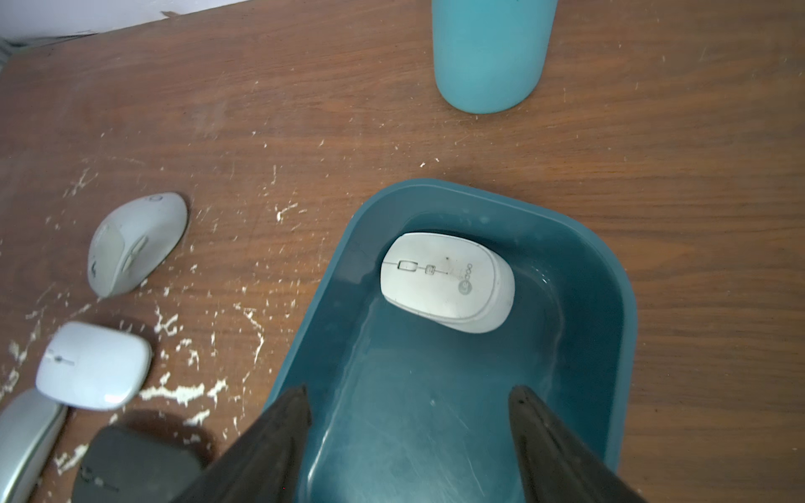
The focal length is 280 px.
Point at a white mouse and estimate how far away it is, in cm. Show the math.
Position in the image: (445, 278)
Edges: (385, 255), (512, 304)
Span in pixels = √((512 - 385)² + (304 - 255)²) = 136 px
Physical span ≈ 9.6 cm
Distance = focal length × physical span / span in pixels = 280 × 9.6 / 136 = 19.8 cm
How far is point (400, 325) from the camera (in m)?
0.22
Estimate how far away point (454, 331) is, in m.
0.21
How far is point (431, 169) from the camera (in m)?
0.26
